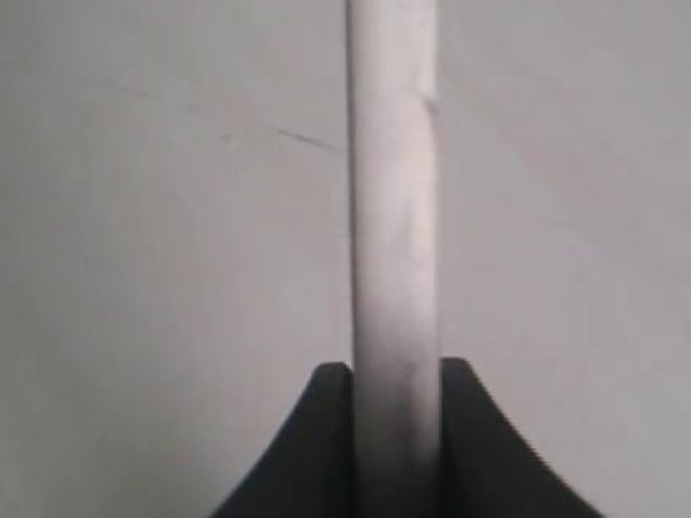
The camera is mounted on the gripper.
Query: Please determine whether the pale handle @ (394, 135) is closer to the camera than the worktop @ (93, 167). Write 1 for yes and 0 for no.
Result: 1
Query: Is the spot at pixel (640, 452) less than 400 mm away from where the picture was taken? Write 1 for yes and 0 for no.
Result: 1
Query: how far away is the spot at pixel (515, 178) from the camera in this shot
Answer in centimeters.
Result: 31.0 cm
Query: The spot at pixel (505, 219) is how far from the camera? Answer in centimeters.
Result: 30.1 cm
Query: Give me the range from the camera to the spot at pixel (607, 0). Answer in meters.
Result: 0.362 m
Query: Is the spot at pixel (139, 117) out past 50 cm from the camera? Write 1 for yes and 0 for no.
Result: 0
